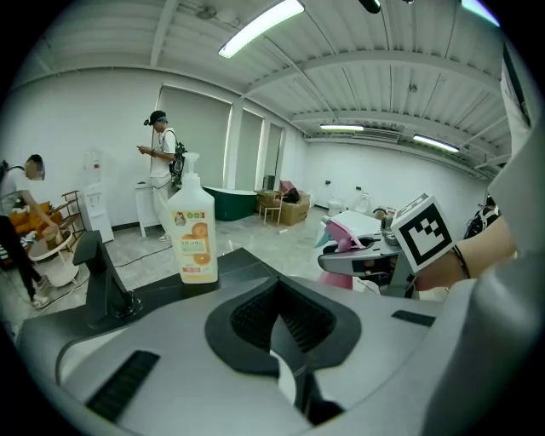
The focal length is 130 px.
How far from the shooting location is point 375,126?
2.439 meters

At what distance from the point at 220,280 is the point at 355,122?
424.7 centimetres

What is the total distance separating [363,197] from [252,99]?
3.994 m

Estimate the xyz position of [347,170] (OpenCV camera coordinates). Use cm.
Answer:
(250.5, -151.2, 380.7)

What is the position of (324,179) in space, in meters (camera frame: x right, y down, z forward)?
(1.862, -1.337, 4.396)

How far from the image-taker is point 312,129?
12.393 ft

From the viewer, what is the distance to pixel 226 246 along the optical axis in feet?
5.547

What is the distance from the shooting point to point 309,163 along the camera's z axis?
460.7cm

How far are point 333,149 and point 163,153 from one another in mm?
4671

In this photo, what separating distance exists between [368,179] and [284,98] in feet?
10.976

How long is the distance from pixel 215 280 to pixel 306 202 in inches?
110.38

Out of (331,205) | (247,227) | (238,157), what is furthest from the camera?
(331,205)

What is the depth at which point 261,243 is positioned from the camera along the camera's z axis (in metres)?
1.918

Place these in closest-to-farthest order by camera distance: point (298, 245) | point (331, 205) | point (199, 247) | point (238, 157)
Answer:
point (199, 247) → point (298, 245) → point (238, 157) → point (331, 205)

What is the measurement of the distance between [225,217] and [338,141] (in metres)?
4.055

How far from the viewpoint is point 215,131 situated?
2.256m

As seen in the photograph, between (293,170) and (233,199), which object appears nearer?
(233,199)

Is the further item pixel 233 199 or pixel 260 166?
pixel 260 166

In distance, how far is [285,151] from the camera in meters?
3.816

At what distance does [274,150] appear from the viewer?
3.624 metres

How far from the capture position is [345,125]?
97.83 inches

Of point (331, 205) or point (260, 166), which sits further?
point (331, 205)

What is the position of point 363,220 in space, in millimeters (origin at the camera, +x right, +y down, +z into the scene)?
(1390, 79, 1739)
